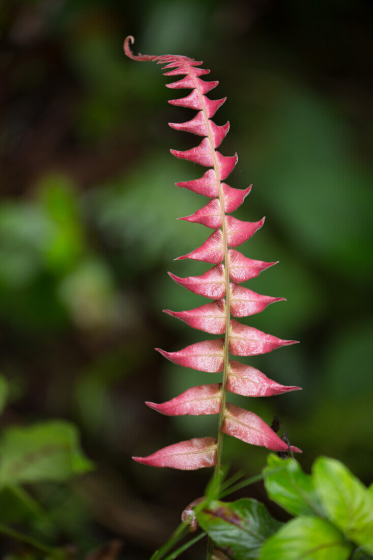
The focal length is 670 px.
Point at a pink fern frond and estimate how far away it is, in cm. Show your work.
Position in the image: (215, 287)
Opposite edges: (198, 62), (218, 466)
Apparent span = sqrt((218 - 198)^2 + (466 - 62)^2) = 404 px
Real span ≈ 21.2 cm
Depth = focal length * real span / apparent span = 670 * 21.2 / 404 = 35.2 cm
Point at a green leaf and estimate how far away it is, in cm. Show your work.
Position in the image: (291, 487)
Opposite edges: (267, 457), (321, 516)
Apparent span = sqrt((321 - 267)^2 + (516 - 457)^2) = 80 px
Real span ≈ 4.0 cm
Depth = focal length * real span / apparent span = 670 * 4.0 / 80 = 33.5 cm
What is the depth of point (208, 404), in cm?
35.8
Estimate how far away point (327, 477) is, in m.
0.313
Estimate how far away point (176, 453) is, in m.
0.349
